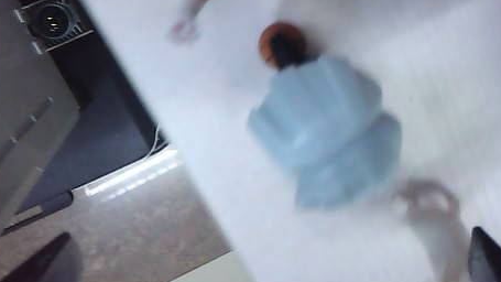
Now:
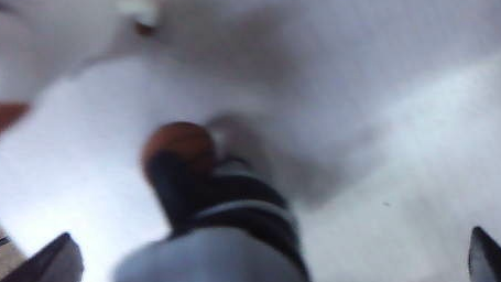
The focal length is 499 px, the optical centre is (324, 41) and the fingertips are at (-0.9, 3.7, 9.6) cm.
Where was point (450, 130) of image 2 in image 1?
[456, 44]
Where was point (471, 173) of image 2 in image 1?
[470, 77]
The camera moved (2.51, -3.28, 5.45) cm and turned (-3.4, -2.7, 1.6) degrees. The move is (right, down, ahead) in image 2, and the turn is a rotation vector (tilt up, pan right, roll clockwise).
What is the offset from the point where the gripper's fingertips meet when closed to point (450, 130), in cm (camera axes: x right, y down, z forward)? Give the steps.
Same point in image 1: (456, 44)
Lens distortion: small
With the camera's turn undone = (456, 44) rotated by (3.4, 2.7, -1.6) degrees = (481, 10)
Disparity in y = 10 - 130 = -120 px
Pixels from centre = 10 - 41 = -31 px
Depth = (focal length * move down - pixels from centre * move ahead) / disparity = (499 * (-3.28) - (-31) * 5.45) / (-120) = (-1636.72 - (-168.95)) / (-120) = -1467.77 / (-120) = 12.2 cm
Right of the camera = (x - centre x) * depth / focal length = (450 - 324) * 12.2 / 499 = 3.1 cm
Down from the camera = (y - centre y) * depth / focal length = (130 - 41) * 12.2 / 499 = 2.2 cm
From the fingertips = (right, down, depth) - fingertips = (3.1, 2.2, 12.2) - (-0.9, 3.7, 9.6) = (4.0, -1.5, 2.6) cm
Would closing now pinch that exact spot? no
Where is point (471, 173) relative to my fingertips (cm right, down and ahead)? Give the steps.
Same point in image 1: (470, 77)
Lens distortion: small
With the camera's turn undone = (470, 77) rotated by (3.4, 2.7, -1.6) degrees = (496, 43)
Disparity in y = 43 - 173 = -130 px
Pixels from centre = 43 - 41 = 2 px
Depth = (focal length * move down - pixels from centre * move ahead) / disparity = (499 * (-3.28) - 2 * 5.45) / (-130) = (-1636.72 - 10.9) / (-130) = -1647.62 / (-130) = 12.7 cm
Right of the camera = (x - centre x) * depth / focal length = (471 - 324) * 12.7 / 499 = 3.7 cm
Down from the camera = (y - centre y) * depth / focal length = (173 - 41) * 12.7 / 499 = 3.4 cm
From the fingertips = (right, down, depth) - fingertips = (3.7, 3.4, 12.7) - (-0.9, 3.7, 9.6) = (4.6, -0.3, 3.1) cm
Would closing now pinch that exact spot? no
